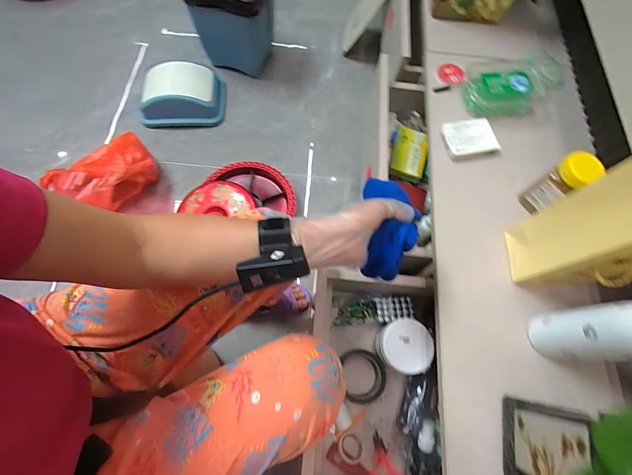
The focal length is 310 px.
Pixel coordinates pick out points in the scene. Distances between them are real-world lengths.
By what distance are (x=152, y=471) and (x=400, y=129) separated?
807mm

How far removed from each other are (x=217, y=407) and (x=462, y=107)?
729mm

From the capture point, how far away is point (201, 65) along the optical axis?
1.07m

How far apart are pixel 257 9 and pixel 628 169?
3.296ft

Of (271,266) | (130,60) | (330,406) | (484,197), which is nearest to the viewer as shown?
(271,266)

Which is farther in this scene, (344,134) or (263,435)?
(344,134)

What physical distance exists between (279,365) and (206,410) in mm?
92

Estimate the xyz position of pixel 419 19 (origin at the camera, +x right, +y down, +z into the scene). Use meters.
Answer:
(0.332, -0.697, 0.992)

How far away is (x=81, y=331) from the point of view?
15.13 inches

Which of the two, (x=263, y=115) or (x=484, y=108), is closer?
(x=484, y=108)

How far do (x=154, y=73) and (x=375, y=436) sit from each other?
1194 mm

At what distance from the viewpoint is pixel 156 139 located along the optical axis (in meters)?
1.05

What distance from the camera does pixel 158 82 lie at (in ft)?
3.32

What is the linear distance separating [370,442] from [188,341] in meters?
0.42

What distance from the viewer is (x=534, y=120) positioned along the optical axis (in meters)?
0.66

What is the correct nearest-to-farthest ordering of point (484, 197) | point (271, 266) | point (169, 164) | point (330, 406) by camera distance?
point (271, 266)
point (330, 406)
point (484, 197)
point (169, 164)

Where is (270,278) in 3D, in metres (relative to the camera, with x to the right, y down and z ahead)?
(-0.044, 0.040, 0.301)

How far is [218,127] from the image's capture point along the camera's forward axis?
107.5cm

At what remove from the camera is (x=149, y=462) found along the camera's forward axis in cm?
32.4

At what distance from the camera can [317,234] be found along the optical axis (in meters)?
0.34

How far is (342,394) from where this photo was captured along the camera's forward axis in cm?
36.0

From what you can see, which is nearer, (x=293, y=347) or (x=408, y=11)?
(x=293, y=347)

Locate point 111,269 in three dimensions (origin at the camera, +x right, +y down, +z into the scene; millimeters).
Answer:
(-202, 31, 305)
